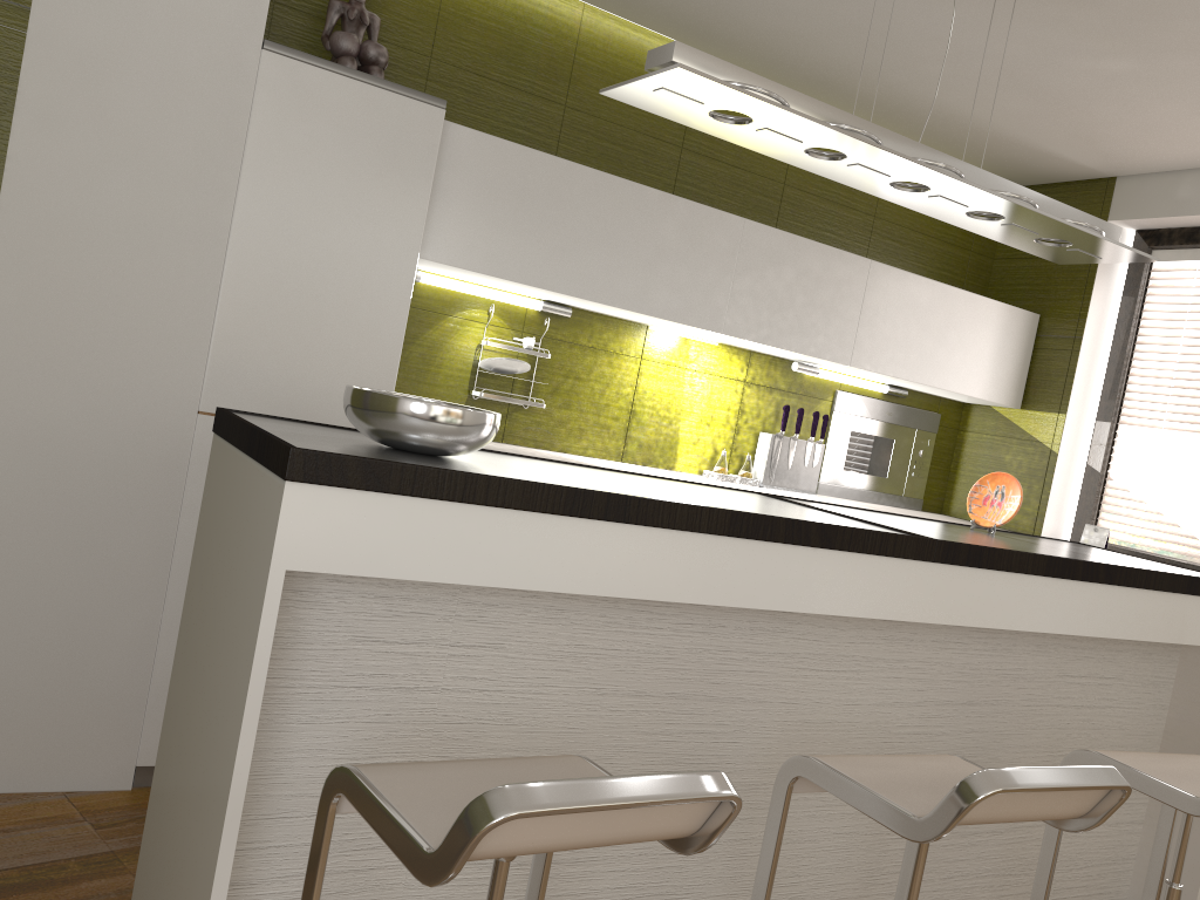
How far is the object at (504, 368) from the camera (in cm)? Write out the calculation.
Edge pixels: (478, 363), (530, 369)
Physical span ≈ 18.4 cm
Span in pixels = √((530 − 478)² + (369 − 363)²) = 52 px
Focal length ≈ 1040 px
Depth = focal length × physical span / span in pixels = 1040 × 18.4 / 52 = 368.0 cm
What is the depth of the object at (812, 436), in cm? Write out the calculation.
Edge pixels: (815, 411), (808, 467)
Physical span ≈ 23.5 cm
Span in pixels = √((815 − 808)² + (467 − 411)²) = 56 px
Depth = focal length × physical span / span in pixels = 1040 × 23.5 / 56 = 436.4 cm
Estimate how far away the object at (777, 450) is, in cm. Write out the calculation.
Edge pixels: (784, 405), (770, 486)
Physical span ≈ 33.6 cm
Span in pixels = √((784 − 770)² + (486 − 405)²) = 82 px
Depth = focal length × physical span / span in pixels = 1040 × 33.6 / 82 = 426.1 cm
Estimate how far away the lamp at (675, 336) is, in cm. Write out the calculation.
Edge pixels: (649, 333), (718, 343)
Physical span ≈ 27.8 cm
Span in pixels = √((718 − 649)² + (343 − 333)²) = 70 px
Depth = focal length × physical span / span in pixels = 1040 × 27.8 / 70 = 413.0 cm
